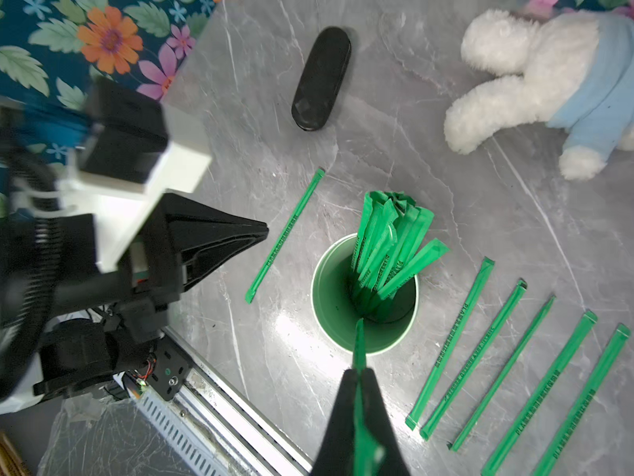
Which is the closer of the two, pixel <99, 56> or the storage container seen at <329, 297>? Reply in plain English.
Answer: The storage container seen at <329, 297> is in front.
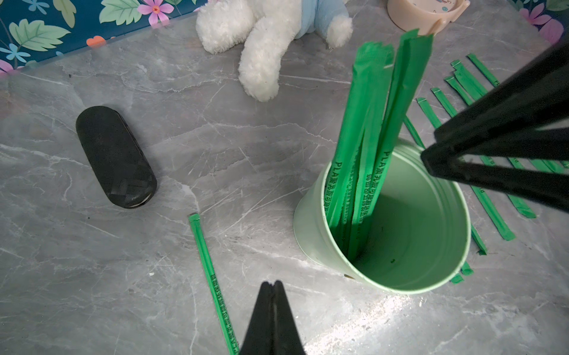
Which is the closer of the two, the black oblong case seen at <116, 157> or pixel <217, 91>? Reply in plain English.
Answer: The black oblong case seen at <116, 157> is in front.
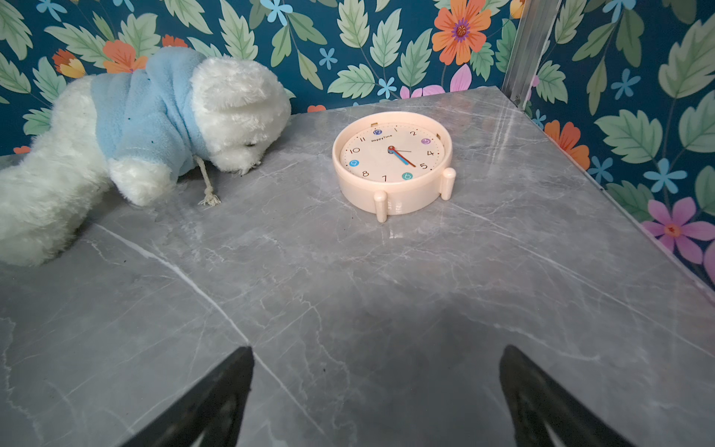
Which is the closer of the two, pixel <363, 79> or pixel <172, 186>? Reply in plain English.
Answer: Pixel <172, 186> is in front.
